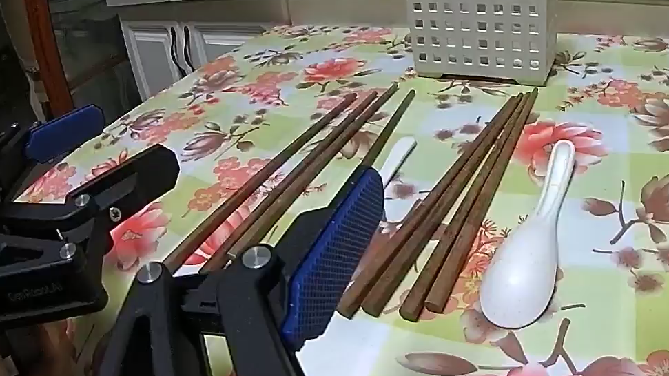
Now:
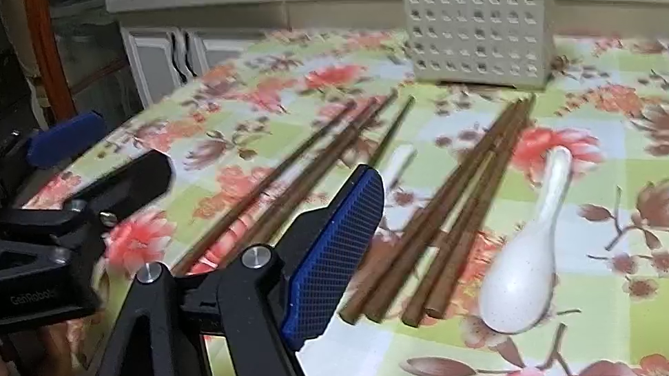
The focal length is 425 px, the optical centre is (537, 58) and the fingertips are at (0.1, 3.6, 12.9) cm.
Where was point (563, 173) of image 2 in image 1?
[567, 167]
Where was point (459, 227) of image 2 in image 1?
[460, 220]
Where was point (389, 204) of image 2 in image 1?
[389, 196]
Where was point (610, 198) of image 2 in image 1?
[614, 192]
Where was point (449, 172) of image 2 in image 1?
[450, 165]
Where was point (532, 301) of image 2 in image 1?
[535, 295]
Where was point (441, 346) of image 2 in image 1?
[441, 341]
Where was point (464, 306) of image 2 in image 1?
[465, 300]
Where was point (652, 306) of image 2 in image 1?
[658, 300]
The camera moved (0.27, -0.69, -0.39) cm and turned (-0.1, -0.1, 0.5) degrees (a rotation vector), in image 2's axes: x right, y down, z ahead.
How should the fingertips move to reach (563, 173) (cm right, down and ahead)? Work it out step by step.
In image 1: (567, 167)
Lens distortion: small
With the camera's turn undone = (567, 167) rotated by (0.1, 0.1, -0.5) degrees = (569, 166)
Shift in y = 166 - 173 = -7 px, too small to triangulate
Depth ~ 28.5 cm
Right of the camera ~ 1.8 cm
Down from the camera ~ 8.0 cm
From the fingertips = (right, down, depth) - fingertips = (1.8, 8.0, 28.5) - (0.1, 3.6, 12.9) = (1.7, 4.4, 15.6) cm
Would the fingertips close on that exact spot? no
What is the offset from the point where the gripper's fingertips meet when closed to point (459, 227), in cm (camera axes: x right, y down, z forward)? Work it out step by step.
In image 1: (460, 220)
Lens distortion: small
With the camera's turn undone = (460, 220) rotated by (0.1, 0.1, -0.5) degrees = (462, 220)
Shift in y = 220 - 227 = -7 px, too small to triangulate
Depth ~ 24.4 cm
Right of the camera ~ -4.8 cm
Down from the camera ~ 10.4 cm
From the fingertips = (right, down, depth) - fingertips = (-4.8, 10.4, 24.4) - (0.1, 3.6, 12.9) = (-4.9, 6.8, 11.5) cm
Would the fingertips close on that exact spot? no
